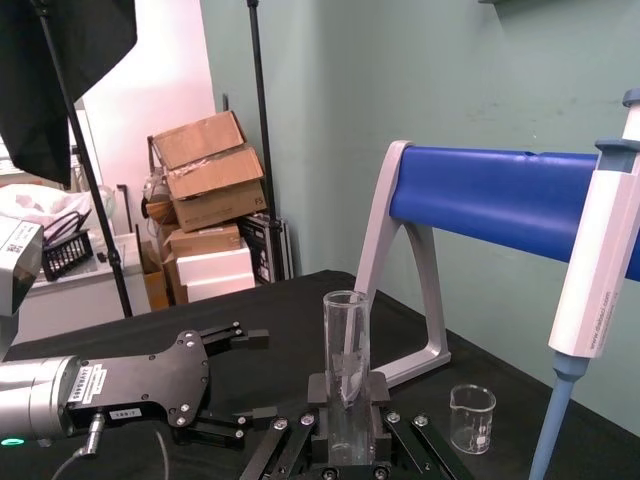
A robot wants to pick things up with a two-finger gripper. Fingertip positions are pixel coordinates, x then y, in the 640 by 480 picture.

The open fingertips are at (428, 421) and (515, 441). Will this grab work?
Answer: Yes

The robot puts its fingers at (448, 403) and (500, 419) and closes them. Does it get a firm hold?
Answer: Yes

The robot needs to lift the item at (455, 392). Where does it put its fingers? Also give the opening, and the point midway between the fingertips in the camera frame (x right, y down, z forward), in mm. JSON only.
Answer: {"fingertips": [[438, 414], [505, 429]], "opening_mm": 60, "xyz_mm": [139, 166, 370]}

